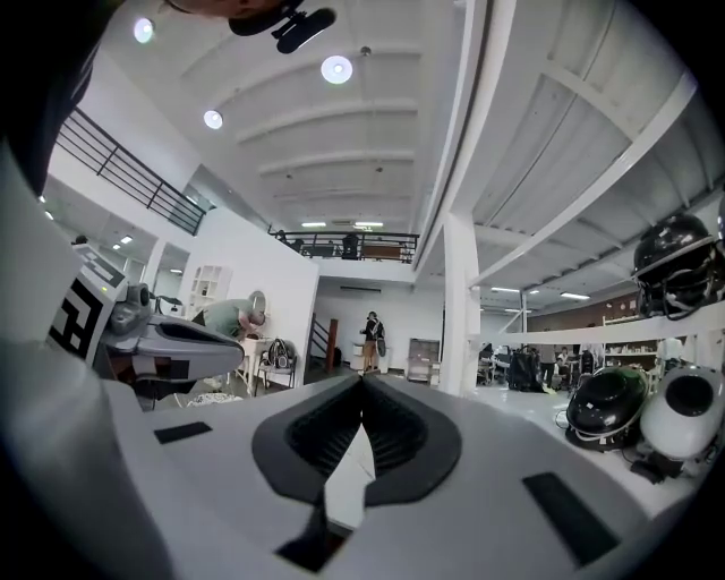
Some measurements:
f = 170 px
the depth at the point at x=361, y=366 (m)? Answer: 4.35 m
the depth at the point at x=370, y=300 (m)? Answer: 4.97 m
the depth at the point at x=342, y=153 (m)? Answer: 4.47 m
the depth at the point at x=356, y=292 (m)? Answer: 5.05 m
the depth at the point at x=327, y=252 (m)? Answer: 4.83 m
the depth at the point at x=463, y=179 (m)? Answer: 1.11 m
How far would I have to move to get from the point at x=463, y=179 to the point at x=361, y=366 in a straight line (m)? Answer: 4.45 m
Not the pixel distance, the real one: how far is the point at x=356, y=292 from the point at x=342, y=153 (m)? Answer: 4.41 m
